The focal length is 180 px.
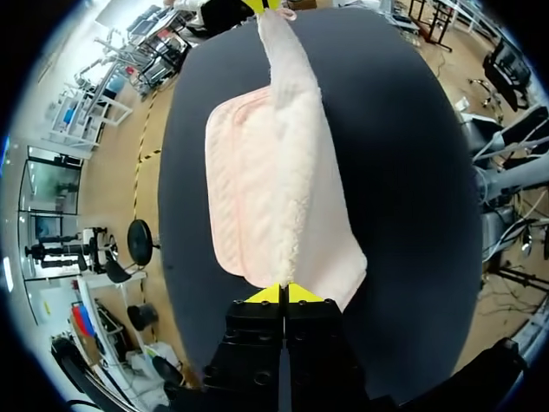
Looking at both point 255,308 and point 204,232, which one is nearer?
point 255,308

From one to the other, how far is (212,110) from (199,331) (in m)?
0.492

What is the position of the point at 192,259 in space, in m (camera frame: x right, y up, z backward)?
(-0.165, -0.106, -0.330)

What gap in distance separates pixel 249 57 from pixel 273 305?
0.503m

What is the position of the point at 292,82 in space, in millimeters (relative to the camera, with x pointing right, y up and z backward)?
(12, 85, -106)

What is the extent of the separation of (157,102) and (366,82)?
7.344 feet

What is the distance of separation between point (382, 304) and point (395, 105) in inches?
13.82

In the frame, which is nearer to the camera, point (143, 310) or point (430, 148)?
point (430, 148)

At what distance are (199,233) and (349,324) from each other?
0.317 meters

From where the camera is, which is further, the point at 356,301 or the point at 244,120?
the point at 244,120

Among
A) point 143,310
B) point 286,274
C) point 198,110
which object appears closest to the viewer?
point 286,274

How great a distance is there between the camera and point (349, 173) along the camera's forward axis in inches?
10.40

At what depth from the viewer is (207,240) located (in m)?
0.322

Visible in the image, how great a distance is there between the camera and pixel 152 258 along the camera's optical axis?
135.6 cm

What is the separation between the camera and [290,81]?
0.106m

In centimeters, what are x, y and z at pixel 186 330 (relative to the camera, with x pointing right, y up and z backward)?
(-21.1, -29.1, -32.4)

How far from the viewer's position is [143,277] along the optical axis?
1.390m

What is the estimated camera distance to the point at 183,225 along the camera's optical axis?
1.126 ft

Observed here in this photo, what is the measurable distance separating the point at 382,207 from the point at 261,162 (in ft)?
0.683

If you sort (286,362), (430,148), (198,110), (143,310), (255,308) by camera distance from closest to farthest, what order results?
(255,308) < (430,148) < (286,362) < (198,110) < (143,310)

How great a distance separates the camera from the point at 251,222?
296mm

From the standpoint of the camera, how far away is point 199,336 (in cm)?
31.2

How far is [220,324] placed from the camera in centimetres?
30.0
